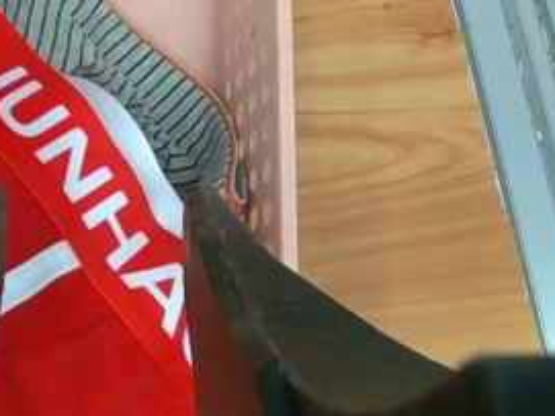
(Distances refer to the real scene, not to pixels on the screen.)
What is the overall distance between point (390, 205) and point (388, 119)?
0.131 ft

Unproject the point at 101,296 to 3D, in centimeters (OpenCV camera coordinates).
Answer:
(-5.4, 2.7, 26.9)

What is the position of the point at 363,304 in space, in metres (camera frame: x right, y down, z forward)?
(0.035, 0.040, 0.397)

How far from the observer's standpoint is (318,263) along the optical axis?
39.5cm

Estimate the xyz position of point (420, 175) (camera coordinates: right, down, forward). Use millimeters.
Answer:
(63, -16, 416)

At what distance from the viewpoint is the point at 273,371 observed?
0.075 m

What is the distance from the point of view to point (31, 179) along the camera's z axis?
0.873 ft

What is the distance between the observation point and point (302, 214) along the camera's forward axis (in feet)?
1.301

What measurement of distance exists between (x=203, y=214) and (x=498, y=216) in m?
0.313

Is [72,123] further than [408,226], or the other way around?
[408,226]

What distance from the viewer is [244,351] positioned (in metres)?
0.083

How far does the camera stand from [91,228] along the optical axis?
27.0 cm

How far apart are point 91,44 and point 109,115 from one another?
6.9cm

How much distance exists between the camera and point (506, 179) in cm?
44.3

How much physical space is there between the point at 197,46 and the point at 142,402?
0.575ft

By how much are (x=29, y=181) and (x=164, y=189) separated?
48mm

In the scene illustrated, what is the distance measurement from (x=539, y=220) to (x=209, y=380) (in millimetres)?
364

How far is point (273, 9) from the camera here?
32.3 centimetres

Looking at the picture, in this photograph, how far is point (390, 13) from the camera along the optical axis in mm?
427
